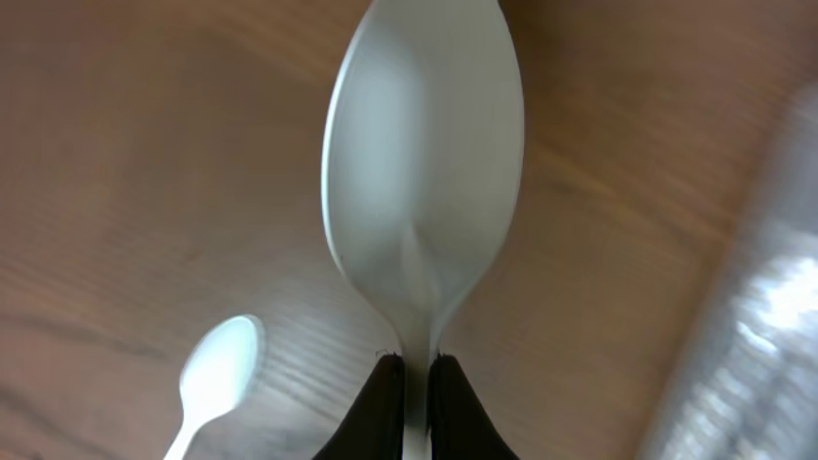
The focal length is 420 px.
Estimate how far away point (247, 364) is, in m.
0.24
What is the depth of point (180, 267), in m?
0.24
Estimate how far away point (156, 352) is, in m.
0.24
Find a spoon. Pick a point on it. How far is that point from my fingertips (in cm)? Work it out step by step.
Where the fingertips would meet: pixel (408, 377), depth ≈ 9.5 cm
Spoon: pixel (225, 357), depth ≈ 24.3 cm
Ahead = object depth - fingertip depth = 24.3 - 9.5 = 14.8 cm
Right of the fingertips ≈ -10.9 cm
Down from the fingertips ≈ 4.1 cm
Distance = √(ahead² + right² + down²) = √(14.8² + (-10.9)² + 4.1²) = 18.8 cm
